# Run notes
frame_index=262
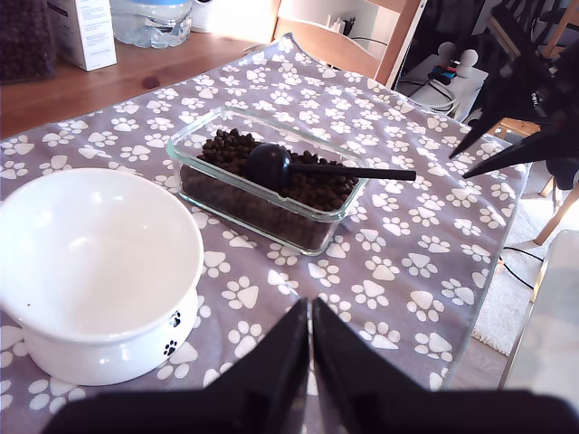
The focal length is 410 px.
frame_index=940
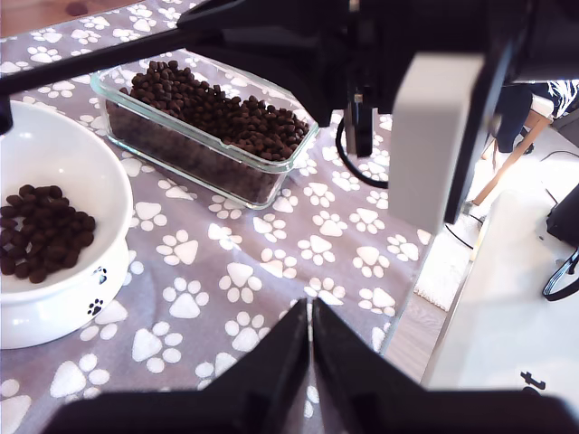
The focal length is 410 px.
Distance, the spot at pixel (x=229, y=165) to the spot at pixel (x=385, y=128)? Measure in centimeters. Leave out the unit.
26.6
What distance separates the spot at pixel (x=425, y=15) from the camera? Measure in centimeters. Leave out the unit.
15.3
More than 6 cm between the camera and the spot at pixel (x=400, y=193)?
Yes
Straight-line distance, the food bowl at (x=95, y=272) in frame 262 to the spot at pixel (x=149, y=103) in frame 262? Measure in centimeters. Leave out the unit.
33.7
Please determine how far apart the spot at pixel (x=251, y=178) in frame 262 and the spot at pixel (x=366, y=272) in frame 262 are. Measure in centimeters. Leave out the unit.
14.3
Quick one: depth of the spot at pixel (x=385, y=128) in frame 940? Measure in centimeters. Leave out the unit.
52.7
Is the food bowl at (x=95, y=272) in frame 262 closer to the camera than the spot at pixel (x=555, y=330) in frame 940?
Yes
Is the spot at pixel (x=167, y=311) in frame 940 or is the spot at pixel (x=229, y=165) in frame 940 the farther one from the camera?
spot at pixel (x=229, y=165) in frame 940
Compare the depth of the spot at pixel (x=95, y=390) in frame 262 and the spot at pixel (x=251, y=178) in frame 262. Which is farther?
spot at pixel (x=251, y=178) in frame 262
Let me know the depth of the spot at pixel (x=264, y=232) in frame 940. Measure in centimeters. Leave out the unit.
35.3
